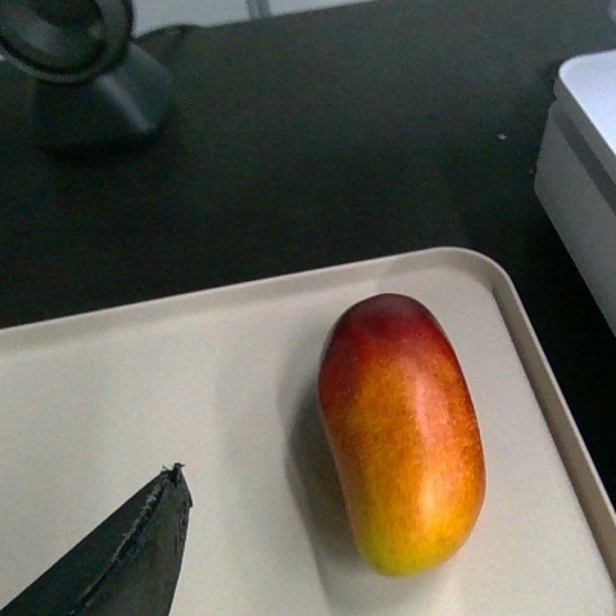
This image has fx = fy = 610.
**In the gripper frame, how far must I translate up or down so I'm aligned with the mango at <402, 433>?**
Down by 70mm.

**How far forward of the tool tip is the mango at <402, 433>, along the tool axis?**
95mm.

